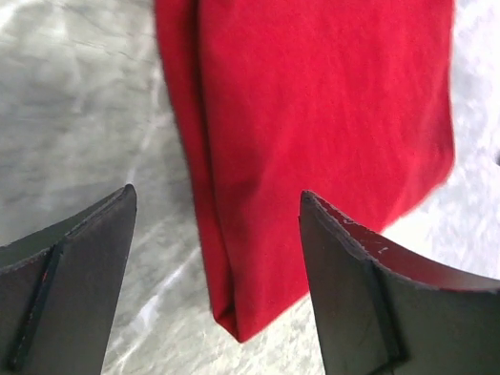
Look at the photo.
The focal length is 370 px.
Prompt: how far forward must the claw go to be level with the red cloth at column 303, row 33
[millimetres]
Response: 87 millimetres

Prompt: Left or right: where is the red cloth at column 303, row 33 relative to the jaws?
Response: Right

